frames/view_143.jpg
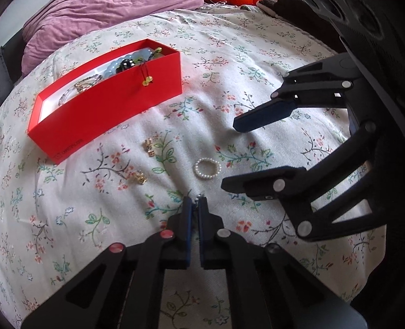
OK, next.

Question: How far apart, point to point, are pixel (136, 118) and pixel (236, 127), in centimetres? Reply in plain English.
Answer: Straight-line distance, pixel (136, 118) to pixel (236, 127): 10.5 centimetres.

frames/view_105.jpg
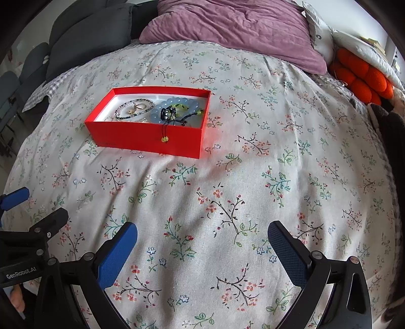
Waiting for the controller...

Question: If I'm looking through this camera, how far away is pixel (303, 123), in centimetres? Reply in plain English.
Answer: Pixel (303, 123) lies at roughly 25.8 centimetres from the camera.

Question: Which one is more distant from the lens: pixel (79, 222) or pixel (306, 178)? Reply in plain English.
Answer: When pixel (79, 222) and pixel (306, 178) are compared by camera distance, the farther is pixel (306, 178).

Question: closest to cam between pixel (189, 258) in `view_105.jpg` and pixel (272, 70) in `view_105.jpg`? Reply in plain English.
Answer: Measured from the camera, the closer of pixel (189, 258) in `view_105.jpg` and pixel (272, 70) in `view_105.jpg` is pixel (189, 258) in `view_105.jpg`.

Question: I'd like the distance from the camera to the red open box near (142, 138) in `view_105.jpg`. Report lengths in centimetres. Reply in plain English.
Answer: Measured from the camera, the red open box near (142, 138) in `view_105.jpg` is 19.1 centimetres away.

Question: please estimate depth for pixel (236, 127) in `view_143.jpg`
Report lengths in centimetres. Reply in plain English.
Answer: Seen from the camera, pixel (236, 127) in `view_143.jpg` lies at a depth of 14.3 centimetres.

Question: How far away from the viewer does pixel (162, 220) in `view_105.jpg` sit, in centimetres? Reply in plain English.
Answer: The camera is separated from pixel (162, 220) in `view_105.jpg` by 17.1 centimetres.

